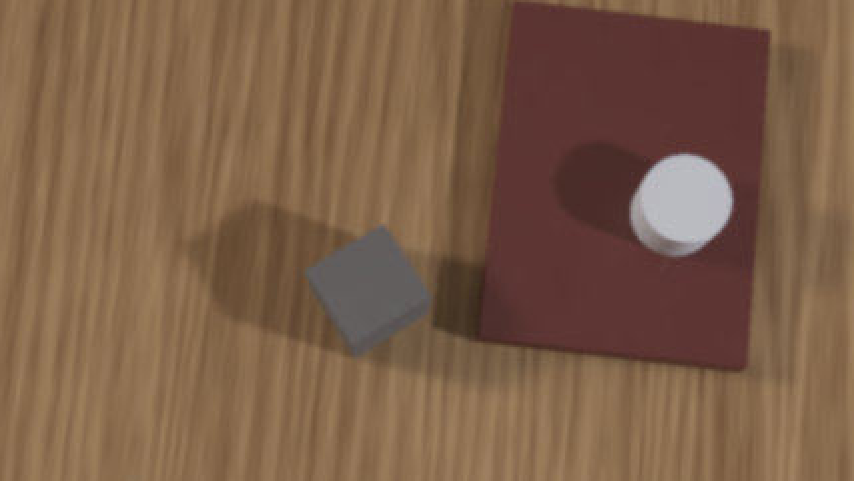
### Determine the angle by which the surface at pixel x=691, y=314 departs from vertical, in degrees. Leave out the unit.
90

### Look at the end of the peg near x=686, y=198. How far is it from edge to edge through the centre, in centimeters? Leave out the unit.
4.0

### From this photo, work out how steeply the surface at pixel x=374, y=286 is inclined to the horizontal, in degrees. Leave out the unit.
0

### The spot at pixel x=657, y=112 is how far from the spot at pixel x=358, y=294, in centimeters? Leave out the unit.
17.0

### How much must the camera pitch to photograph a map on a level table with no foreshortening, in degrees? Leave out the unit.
14

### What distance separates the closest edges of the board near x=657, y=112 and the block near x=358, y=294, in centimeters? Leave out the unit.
2.3

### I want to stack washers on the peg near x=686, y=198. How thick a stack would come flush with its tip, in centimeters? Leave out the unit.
2.6

